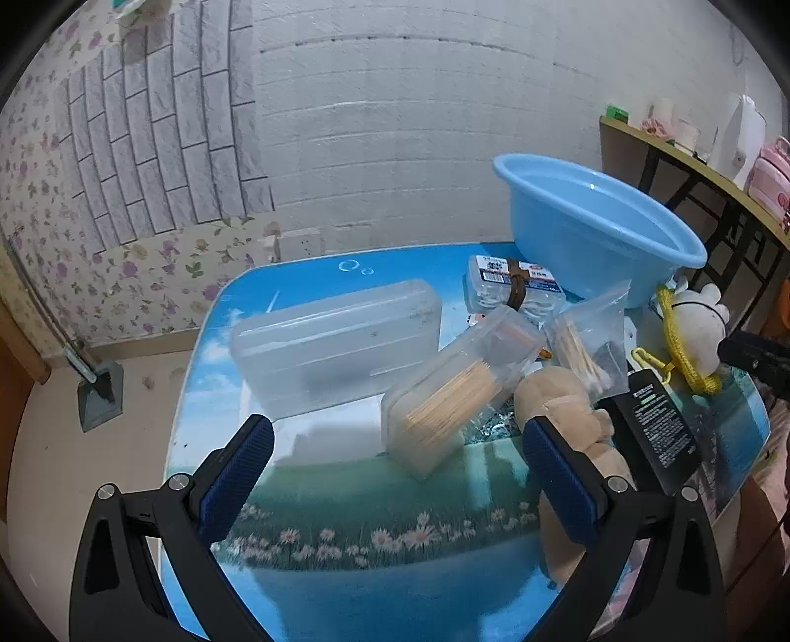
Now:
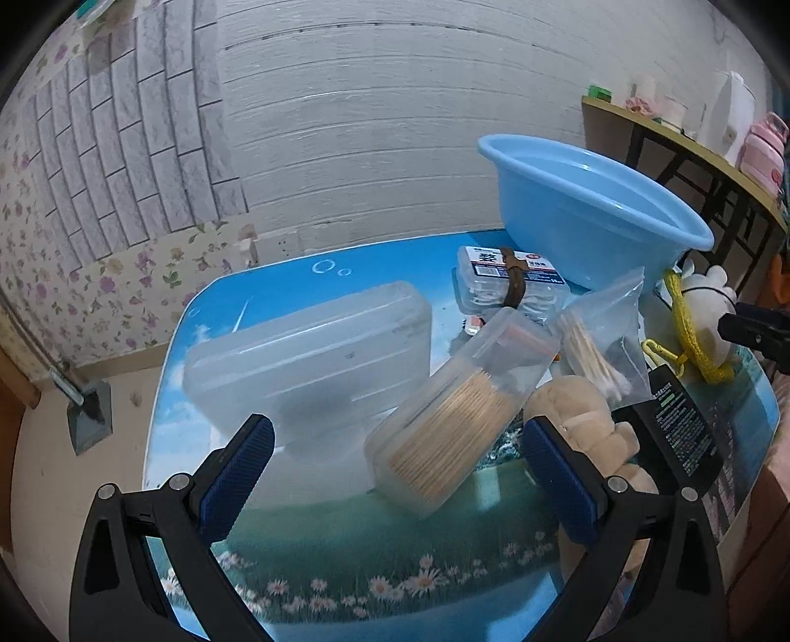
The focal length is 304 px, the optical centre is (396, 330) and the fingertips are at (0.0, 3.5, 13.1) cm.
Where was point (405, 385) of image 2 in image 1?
[416, 366]
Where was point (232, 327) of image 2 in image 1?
[265, 309]
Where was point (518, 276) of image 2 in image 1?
[520, 283]
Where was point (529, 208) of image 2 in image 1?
[537, 224]
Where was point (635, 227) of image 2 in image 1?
[630, 246]
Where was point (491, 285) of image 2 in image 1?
[495, 290]
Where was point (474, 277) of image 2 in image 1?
[481, 282]
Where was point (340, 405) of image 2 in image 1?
[360, 378]
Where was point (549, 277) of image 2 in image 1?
[548, 286]
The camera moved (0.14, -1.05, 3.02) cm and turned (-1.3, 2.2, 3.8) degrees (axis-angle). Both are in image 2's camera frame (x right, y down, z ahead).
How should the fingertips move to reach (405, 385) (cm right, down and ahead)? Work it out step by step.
Match in image 1: (416, 366)
Lens distortion: small
With the camera's turn undone = (416, 366) rotated by (1.3, -2.2, -3.8) degrees = (406, 358)
Parallax in y = 358 - 385 = -27 px
Pixels from centre = 358 - 330 = 28 px
Depth = (focal length * move down - pixels from centre * move ahead) / parallax = (304 * (-1.05) - 28 * 3.02) / (-27) = (-319.2 - 84.56) / (-27) = -403.76 / (-27) = 15.0 cm
Right of the camera = (x - centre x) * depth / focal length = (405 - 396) * 15.0 / 304 = 0.4 cm
Down from the camera = (y - centre y) * depth / focal length = (385 - 330) * 15.0 / 304 = 2.7 cm
Offset = (right, down, depth) - fingertips = (0.4, 2.7, 15.0) - (0.0, 3.5, 13.1) = (0.4, -0.8, 1.9) cm
Between the fingers? no
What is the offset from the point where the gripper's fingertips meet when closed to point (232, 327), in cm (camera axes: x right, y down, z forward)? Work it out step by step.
Match in image 1: (265, 309)
Lens distortion: too large to triangulate
Estimated depth: about 21.4 cm
Right of the camera: about -12.9 cm
Down from the camera: about -0.3 cm
Offset = (right, down, depth) - fingertips = (-12.9, -0.3, 21.4) - (0.0, 3.5, 13.1) = (-12.9, -3.8, 8.3) cm
Between the fingers? no
